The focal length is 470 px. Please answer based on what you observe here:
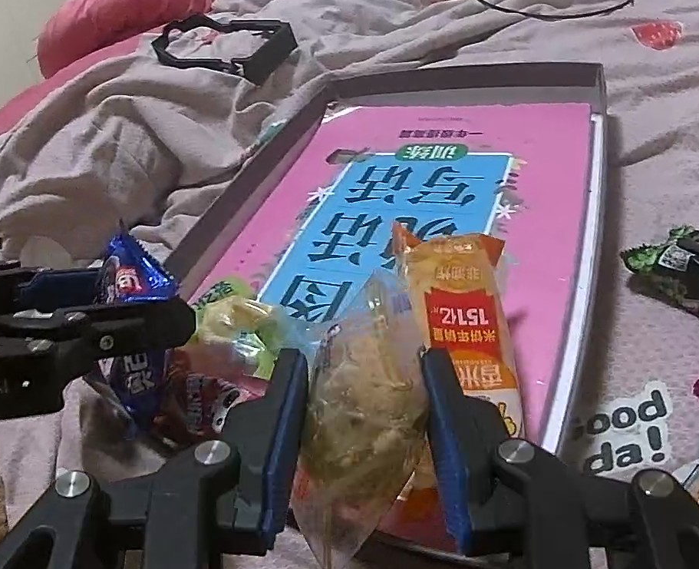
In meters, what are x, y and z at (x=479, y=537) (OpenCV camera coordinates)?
(0.021, 0.042, 0.067)

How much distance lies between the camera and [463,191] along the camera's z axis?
26.1cm

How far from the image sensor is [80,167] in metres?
0.35

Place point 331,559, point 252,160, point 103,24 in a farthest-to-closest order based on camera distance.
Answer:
point 103,24
point 252,160
point 331,559

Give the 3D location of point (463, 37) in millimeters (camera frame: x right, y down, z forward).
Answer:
(114, -247, 418)

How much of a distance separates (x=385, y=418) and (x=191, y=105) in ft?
1.27

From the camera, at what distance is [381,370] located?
0.361ft

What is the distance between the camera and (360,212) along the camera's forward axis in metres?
0.28

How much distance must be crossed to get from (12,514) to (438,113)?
0.41 meters

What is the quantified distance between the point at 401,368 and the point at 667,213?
184 millimetres

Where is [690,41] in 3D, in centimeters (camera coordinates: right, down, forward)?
(31.4, -21.5, 30.5)

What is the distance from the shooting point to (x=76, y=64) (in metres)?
0.49

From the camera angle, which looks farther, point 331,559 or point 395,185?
point 395,185

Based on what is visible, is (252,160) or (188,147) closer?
(252,160)

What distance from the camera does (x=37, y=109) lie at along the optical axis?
35.5cm

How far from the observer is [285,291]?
0.844 feet

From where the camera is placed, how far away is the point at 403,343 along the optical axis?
0.12 m

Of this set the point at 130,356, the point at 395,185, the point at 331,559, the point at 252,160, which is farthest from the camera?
the point at 252,160

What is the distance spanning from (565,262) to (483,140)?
12.1cm

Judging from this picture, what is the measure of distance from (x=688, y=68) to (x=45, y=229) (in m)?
0.55

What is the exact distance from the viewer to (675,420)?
0.14 metres

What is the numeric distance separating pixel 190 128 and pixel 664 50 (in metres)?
0.42

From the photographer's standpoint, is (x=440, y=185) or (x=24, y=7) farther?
(x=24, y=7)
